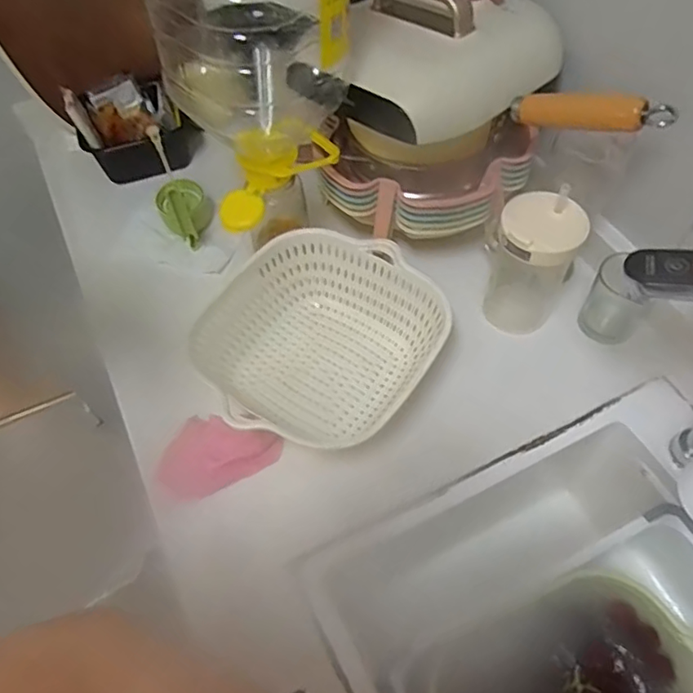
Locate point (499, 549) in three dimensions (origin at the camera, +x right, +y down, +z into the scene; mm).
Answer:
(180, 241, 657)

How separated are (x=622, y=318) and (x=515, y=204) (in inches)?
8.07

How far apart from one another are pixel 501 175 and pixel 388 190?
0.136 metres

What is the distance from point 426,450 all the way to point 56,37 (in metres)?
0.781

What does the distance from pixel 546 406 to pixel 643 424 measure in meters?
0.186

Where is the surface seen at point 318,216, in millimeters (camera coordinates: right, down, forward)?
(-37, -171, 758)

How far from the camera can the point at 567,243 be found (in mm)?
544

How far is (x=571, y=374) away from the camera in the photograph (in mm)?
753

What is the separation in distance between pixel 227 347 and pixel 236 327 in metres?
0.023

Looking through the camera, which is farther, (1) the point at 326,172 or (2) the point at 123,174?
(2) the point at 123,174

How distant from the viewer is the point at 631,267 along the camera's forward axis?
15.72 inches

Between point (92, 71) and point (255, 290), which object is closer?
point (255, 290)

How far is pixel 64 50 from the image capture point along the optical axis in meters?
0.836

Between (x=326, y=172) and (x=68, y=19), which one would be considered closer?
(x=326, y=172)

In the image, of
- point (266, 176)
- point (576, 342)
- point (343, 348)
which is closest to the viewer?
point (266, 176)

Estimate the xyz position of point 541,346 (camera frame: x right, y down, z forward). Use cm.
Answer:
(25.9, 0.1, 75.2)

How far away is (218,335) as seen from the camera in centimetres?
60.3

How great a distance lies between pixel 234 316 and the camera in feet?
2.010

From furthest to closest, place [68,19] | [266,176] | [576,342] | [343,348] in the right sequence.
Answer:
[68,19] → [576,342] → [343,348] → [266,176]

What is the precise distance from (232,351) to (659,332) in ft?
1.678

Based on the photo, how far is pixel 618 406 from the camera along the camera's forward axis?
0.606 meters

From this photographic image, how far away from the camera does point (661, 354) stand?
0.693 meters

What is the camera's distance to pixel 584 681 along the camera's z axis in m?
0.485
